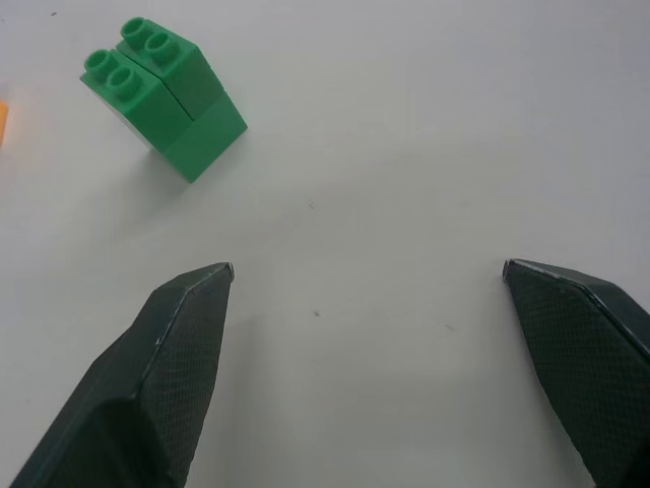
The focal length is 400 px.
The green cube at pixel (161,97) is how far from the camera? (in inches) 4.7 inches.
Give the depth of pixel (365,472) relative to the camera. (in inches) 3.5 inches.
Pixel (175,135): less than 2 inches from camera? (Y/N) N.
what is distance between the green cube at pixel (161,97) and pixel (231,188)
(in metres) 0.035 metres.
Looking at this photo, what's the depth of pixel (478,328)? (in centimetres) 9.8 centimetres.
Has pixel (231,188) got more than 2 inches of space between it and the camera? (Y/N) Y.
